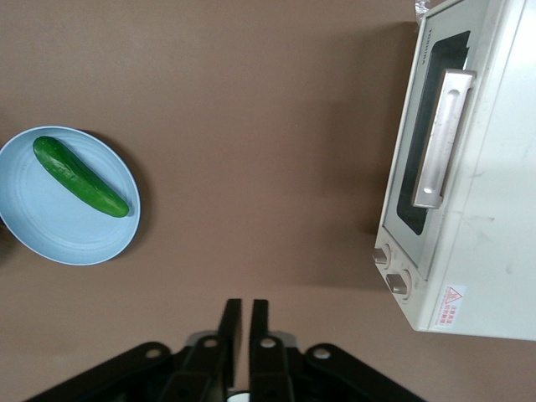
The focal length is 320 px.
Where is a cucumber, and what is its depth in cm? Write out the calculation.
Position in the image: (79, 176)
Endpoints: (35, 139), (119, 217)
Size in pixels = sqrt((119 - 35)^2 + (217 - 139)^2) = 115 px
Actual size: about 15.9 cm
Distance = focal length * actual size / size in pixels = 320 * 15.9 / 115 = 44.2 cm
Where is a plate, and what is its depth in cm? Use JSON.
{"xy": [46, 227], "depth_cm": 52.4}
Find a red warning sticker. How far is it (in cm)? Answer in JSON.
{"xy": [452, 296], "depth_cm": 34.3}
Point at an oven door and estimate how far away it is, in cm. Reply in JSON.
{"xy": [435, 142], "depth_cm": 30.9}
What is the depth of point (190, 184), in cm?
51.3
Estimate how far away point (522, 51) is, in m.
0.267
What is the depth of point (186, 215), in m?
0.529
